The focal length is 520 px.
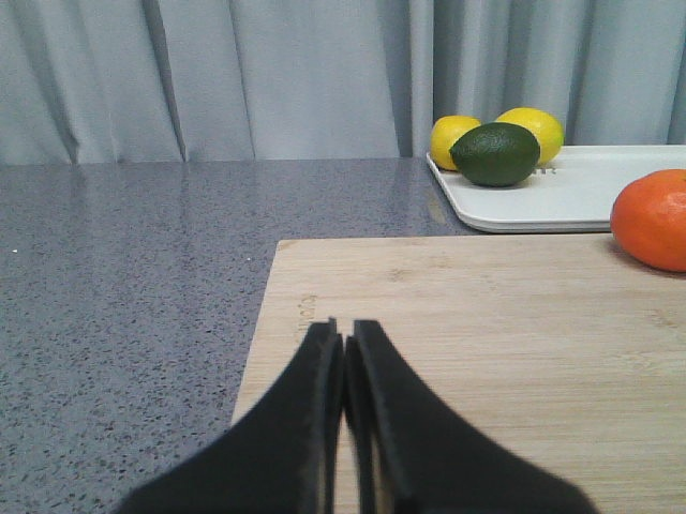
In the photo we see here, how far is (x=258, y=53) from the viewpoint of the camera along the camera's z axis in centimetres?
63.2

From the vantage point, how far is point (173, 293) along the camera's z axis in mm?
344

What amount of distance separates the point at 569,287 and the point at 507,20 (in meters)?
0.47

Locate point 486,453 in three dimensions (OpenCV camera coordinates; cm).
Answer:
(1.8, 2.7, 6.6)

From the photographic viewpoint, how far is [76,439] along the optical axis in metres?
0.22

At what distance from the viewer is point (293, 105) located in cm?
65.9

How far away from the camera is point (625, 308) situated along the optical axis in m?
0.29

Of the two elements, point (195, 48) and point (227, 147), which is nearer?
point (195, 48)

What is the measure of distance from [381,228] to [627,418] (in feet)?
0.87

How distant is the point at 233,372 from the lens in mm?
265

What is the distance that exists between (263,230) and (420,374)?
0.25 meters

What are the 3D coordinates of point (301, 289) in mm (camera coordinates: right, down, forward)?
(-25, 33, 310)

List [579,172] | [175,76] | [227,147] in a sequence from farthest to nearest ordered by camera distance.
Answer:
[227,147] → [175,76] → [579,172]

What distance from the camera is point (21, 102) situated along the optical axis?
25.25 inches

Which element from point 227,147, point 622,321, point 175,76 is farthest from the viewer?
point 227,147

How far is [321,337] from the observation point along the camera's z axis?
0.356 feet

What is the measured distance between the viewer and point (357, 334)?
11.0 centimetres

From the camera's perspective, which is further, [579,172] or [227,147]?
[227,147]

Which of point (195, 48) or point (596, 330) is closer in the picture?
point (596, 330)

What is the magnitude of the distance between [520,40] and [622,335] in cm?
51.6

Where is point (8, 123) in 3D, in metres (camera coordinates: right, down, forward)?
(-0.412, -0.135, 0.651)

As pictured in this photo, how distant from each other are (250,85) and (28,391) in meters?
0.47

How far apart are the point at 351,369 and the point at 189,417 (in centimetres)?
15.5
